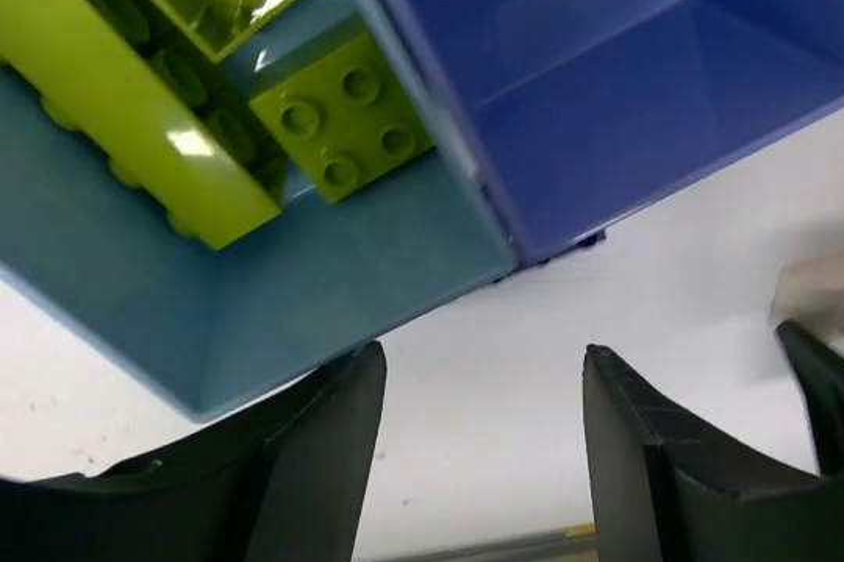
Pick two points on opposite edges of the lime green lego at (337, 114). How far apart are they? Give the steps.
Physical size ≈ 2.9 cm
Edge pixels: (309, 66), (376, 178)
Size in the image = √((376 - 309)² + (178 - 66)²) = 131 px
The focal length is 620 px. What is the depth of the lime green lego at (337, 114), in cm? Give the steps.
Depth = focal length · physical size / size in the image = 620 · 2.9 / 131 = 13.7 cm
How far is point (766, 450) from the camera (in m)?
0.34
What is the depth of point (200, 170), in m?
0.13
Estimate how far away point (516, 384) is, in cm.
25.3
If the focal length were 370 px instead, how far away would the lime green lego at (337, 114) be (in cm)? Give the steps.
Depth = focal length · physical size / size in the image = 370 · 2.9 / 131 = 8.2 cm
